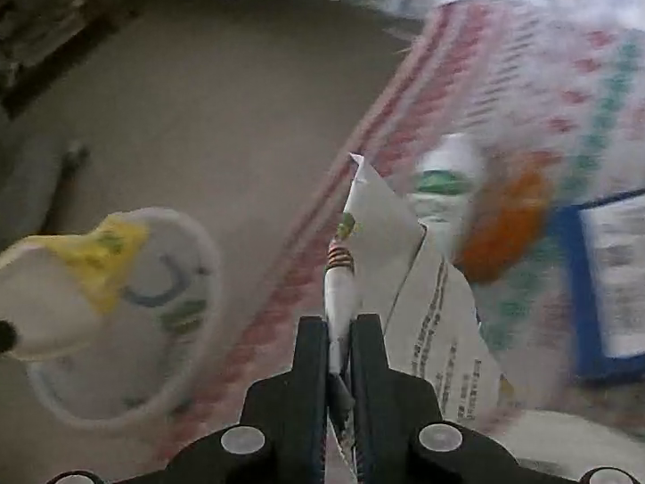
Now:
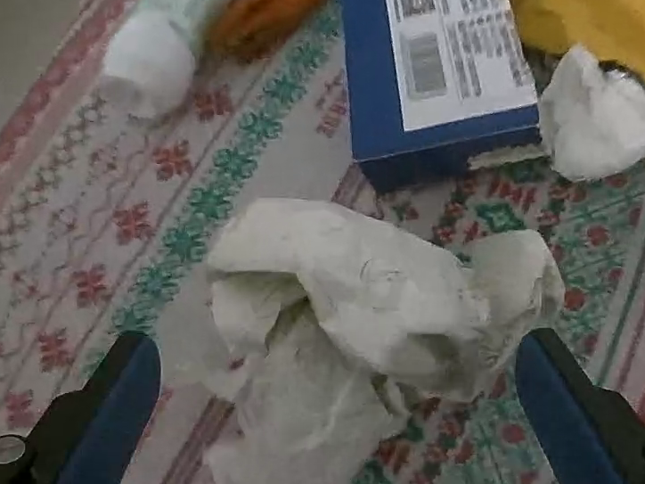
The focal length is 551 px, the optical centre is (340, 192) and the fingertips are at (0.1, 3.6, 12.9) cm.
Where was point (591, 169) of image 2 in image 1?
out of view
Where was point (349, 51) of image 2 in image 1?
[570, 291]
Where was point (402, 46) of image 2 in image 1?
[608, 291]
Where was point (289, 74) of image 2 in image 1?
[518, 297]
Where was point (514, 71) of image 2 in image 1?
out of view
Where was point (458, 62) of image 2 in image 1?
out of view
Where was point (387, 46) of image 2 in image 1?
[596, 289]
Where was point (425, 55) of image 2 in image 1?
[625, 301]
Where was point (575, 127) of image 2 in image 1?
out of view
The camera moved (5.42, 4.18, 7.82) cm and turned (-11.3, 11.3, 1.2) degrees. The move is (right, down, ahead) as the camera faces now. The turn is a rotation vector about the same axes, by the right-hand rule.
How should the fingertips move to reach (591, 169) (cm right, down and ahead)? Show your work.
Same point in image 1: out of view, so can't triangulate
Depth ≈ 14.8 cm
Right of the camera ≈ 7.3 cm
Down from the camera ≈ -0.7 cm
From the fingertips = (right, down, depth) - fingertips = (7.3, -0.7, 14.8) - (0.1, 3.6, 12.9) = (7.2, -4.3, 1.9) cm
Would closing now pinch that exact spot? no
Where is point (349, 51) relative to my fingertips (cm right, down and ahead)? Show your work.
Same point in image 1: (570, 291)
Lens distortion: too large to triangulate
Depth ≈ 17.4 cm
Right of the camera = (x - centre x) * depth / focal length = (349 - 340) * 17.4 / 551 = 0.3 cm
Down from the camera = (y - centre y) * depth / focal length = (51 - 192) * 17.4 / 551 = -4.5 cm
From the fingertips = (right, down, depth) - fingertips = (0.3, -4.5, 17.4) - (0.1, 3.6, 12.9) = (0.2, -8.1, 4.5) cm
Would closing now pinch that exact spot? no
